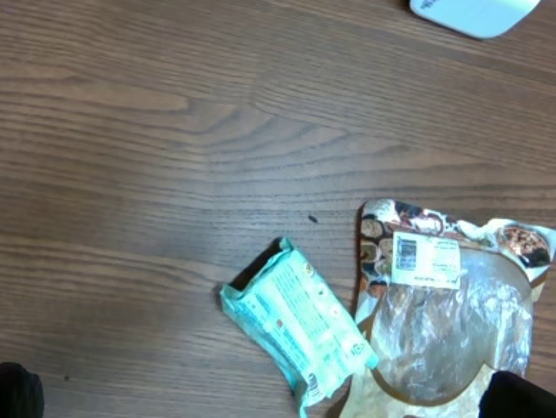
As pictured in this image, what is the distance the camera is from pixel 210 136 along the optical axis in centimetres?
35.9

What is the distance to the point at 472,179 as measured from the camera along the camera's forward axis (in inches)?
16.20

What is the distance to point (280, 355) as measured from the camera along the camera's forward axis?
0.339m

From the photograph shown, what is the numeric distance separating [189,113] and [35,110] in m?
0.111

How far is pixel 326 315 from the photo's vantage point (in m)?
0.347

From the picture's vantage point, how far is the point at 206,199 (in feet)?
1.165

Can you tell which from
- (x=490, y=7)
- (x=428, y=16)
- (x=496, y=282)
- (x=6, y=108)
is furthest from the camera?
(x=428, y=16)

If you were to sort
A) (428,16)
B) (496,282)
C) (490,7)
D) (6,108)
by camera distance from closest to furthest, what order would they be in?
(6,108) → (496,282) → (490,7) → (428,16)

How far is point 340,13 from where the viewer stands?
1.278ft

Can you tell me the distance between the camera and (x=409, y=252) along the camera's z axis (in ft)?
1.177

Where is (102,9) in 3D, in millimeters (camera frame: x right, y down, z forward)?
(-131, -148, 344)

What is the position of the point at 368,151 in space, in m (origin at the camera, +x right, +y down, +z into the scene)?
(0.074, -0.047, 0.389)

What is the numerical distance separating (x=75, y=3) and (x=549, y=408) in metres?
0.376

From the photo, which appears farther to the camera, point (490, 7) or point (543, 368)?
point (543, 368)

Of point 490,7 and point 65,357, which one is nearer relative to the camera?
point 65,357

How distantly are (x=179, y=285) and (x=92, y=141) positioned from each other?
0.125 metres

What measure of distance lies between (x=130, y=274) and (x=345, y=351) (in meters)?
0.172

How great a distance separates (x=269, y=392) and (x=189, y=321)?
86mm

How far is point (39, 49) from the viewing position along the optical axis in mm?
332

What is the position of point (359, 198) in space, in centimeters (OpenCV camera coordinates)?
(6.6, -0.8, 38.5)

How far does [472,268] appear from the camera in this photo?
35.2 centimetres

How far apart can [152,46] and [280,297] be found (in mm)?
211

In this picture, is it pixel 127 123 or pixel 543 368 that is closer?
pixel 127 123
